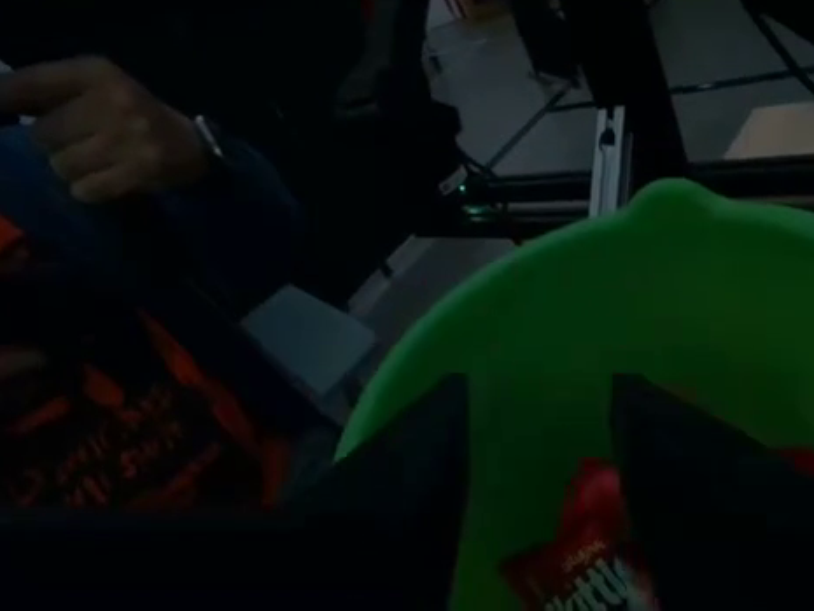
### Please say whether the green bucket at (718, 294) lies to the right of the robot's hand. (yes/no)
Yes

